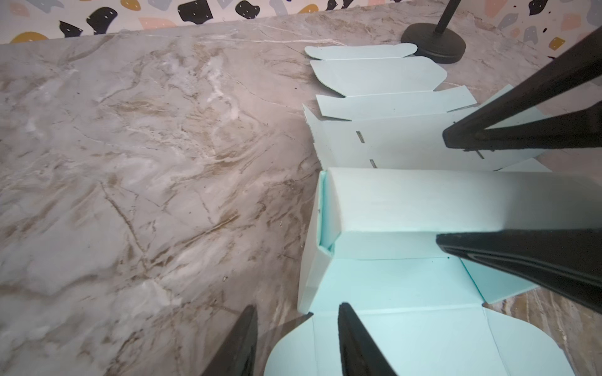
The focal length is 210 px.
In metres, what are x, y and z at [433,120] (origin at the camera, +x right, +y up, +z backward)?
(0.188, 0.099, -0.291)

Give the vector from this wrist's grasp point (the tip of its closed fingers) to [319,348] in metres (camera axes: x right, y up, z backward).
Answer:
(0.017, -0.051, -0.058)

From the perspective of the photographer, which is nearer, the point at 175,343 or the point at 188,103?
the point at 175,343

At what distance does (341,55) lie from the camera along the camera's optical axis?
1.169 ft

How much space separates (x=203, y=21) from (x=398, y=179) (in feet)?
1.623

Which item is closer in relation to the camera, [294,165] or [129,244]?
[129,244]

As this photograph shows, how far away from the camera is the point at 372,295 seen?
17.2 centimetres

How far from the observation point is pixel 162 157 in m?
0.226

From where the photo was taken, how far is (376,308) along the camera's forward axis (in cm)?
16.8

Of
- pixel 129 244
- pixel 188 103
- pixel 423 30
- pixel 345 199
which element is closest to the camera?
pixel 345 199

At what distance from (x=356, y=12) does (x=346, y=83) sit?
0.272m

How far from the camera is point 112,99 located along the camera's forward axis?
0.264 metres

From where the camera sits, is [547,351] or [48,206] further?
[48,206]

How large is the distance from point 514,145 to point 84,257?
30.9 centimetres

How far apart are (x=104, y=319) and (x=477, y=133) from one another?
0.888 feet

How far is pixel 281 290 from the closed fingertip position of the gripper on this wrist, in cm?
8.0

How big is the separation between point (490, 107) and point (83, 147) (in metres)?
0.346

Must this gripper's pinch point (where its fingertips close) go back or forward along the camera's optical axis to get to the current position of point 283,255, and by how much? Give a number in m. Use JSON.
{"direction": "forward", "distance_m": 0.091}

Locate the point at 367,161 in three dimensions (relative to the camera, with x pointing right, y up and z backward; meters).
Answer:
(0.081, 0.039, -0.244)

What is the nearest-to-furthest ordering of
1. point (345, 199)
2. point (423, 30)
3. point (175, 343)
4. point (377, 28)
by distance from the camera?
point (345, 199), point (175, 343), point (423, 30), point (377, 28)

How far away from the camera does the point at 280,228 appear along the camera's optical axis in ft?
0.647

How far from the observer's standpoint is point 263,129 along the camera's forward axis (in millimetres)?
260

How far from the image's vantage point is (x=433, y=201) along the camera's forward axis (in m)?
0.100

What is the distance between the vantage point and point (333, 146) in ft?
0.825

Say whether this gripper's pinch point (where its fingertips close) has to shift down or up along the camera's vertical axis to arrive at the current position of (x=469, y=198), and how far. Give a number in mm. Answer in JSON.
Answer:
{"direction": "up", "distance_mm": 51}

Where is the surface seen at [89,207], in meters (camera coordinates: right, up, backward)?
(-0.189, -0.008, -0.193)

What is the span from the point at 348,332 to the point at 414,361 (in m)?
0.118
